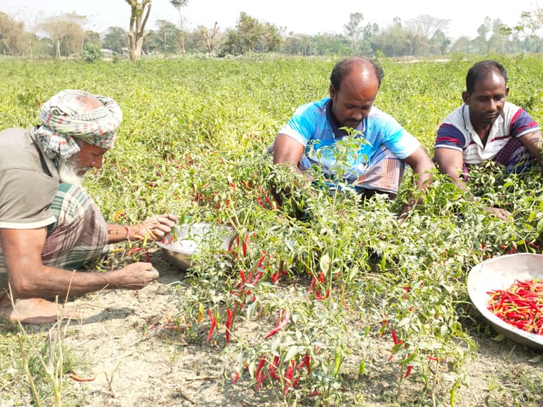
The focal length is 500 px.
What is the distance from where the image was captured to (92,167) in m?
2.69

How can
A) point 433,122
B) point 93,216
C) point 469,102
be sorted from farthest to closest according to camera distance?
1. point 433,122
2. point 469,102
3. point 93,216

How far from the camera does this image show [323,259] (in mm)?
2104

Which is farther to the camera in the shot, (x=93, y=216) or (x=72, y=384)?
(x=93, y=216)

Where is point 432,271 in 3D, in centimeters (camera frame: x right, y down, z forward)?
(73, 31, 224)

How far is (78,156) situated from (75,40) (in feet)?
262

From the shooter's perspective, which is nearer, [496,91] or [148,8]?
[496,91]

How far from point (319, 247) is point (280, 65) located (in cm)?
1698

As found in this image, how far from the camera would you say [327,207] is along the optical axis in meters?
2.41

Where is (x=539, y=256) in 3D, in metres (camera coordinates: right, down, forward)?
(1.49, 0.30, 2.70)

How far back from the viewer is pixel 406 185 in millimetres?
3114

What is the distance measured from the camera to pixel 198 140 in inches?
203

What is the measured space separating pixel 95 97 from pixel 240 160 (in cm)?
103

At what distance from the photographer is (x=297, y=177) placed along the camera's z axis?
2573mm

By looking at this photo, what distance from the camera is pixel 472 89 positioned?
3.42 m

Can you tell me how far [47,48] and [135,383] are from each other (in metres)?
89.1

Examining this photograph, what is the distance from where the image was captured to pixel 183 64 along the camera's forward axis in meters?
20.2

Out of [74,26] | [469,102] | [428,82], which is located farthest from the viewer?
[74,26]

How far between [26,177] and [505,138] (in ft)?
10.0

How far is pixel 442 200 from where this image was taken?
2.95 m

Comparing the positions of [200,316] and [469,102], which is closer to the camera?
[200,316]

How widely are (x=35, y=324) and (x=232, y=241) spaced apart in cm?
112

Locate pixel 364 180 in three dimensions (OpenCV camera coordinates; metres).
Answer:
(0.61, -0.15, 3.27)
